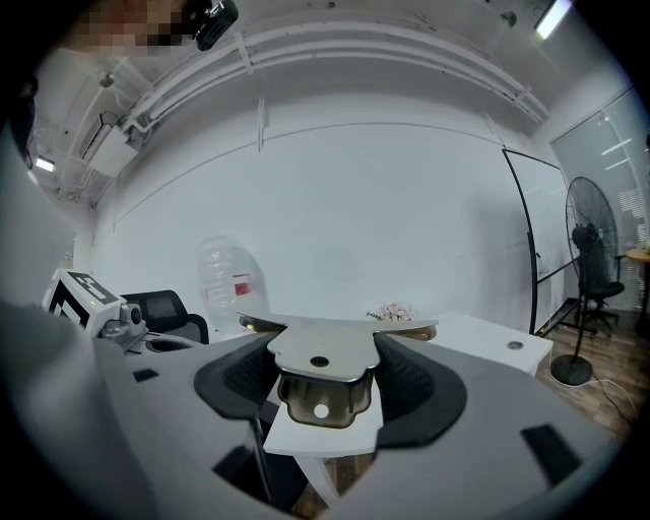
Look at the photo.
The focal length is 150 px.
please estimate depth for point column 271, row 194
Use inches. Approximately 36.9 inches.
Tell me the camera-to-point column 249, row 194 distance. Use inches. 37.3 inches from the camera.
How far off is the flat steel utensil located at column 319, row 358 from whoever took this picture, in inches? Estimated at 2.8 inches.
